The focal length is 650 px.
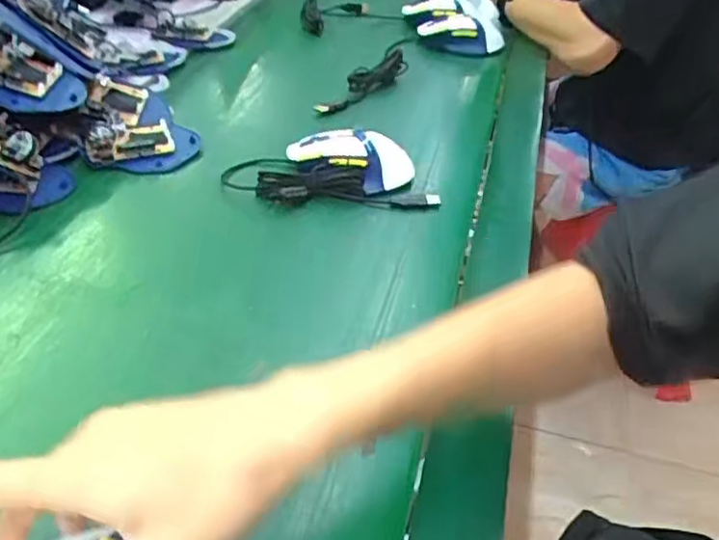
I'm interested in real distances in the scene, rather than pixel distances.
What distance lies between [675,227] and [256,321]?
280mm

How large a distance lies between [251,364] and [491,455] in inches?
6.84

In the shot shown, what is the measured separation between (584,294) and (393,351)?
0.116 meters

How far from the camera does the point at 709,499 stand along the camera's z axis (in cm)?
126.3

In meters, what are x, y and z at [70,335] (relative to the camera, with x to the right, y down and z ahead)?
(-0.200, 0.045, 0.449)

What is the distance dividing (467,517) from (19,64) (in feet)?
1.719

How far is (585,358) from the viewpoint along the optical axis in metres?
0.364

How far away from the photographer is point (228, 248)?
525mm

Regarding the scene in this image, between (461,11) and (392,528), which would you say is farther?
(461,11)

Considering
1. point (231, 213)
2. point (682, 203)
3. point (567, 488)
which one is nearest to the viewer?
point (682, 203)

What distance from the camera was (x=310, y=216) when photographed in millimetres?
572

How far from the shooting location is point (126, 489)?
0.265 metres

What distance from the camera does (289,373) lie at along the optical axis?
1.021ft

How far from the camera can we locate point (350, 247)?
1.825 ft

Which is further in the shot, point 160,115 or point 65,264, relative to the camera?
point 160,115

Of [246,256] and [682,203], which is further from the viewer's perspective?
[246,256]

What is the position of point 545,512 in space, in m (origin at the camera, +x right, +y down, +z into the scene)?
(0.343, 0.447, 1.195)

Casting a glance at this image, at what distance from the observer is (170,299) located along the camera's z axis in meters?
0.484

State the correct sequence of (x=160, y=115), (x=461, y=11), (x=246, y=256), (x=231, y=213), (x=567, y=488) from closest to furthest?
(x=246, y=256)
(x=231, y=213)
(x=160, y=115)
(x=461, y=11)
(x=567, y=488)

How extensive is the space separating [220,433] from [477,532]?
161 millimetres

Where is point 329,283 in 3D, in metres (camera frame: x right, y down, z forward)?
(-0.024, 0.010, 0.516)

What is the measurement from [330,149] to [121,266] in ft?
0.699

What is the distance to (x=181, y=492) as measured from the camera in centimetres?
26.4
